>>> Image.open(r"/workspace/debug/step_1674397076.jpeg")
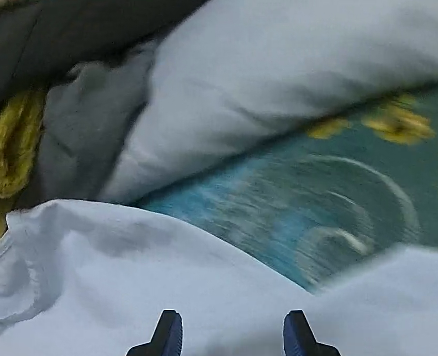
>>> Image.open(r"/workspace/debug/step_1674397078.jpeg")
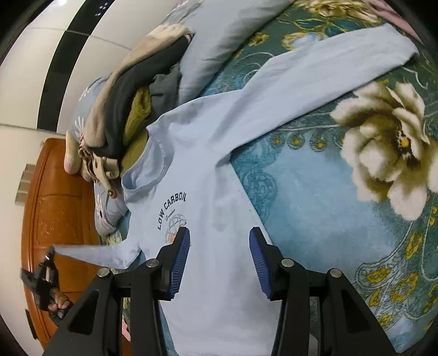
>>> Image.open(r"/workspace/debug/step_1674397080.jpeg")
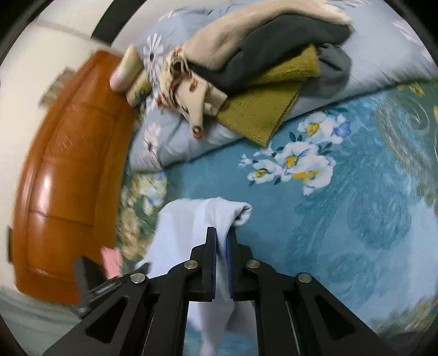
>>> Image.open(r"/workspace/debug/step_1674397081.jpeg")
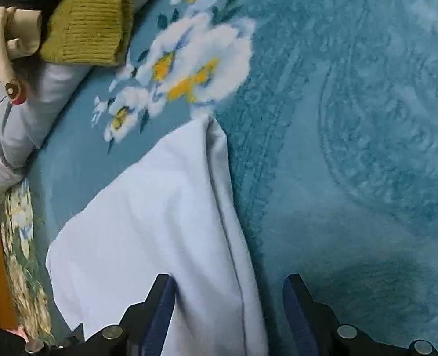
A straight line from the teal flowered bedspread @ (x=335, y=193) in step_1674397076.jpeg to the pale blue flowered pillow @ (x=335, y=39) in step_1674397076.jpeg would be 0.112 meters long.
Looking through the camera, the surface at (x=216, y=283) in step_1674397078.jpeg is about 0.223 meters away.
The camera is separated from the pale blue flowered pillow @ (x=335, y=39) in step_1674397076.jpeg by 0.201 meters.
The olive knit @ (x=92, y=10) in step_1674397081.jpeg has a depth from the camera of 0.183 meters.
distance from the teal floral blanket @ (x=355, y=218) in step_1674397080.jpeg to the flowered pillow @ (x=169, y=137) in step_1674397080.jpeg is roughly 0.438 meters
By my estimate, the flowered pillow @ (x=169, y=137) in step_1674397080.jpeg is 0.413 meters from the camera.
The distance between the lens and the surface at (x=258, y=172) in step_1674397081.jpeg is 0.131 meters.
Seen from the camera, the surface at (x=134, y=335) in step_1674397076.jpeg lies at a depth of 0.195 meters.
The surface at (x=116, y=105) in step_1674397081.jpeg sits 0.211 meters from the camera.
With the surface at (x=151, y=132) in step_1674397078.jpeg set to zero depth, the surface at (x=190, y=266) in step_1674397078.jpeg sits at -0.063 meters.
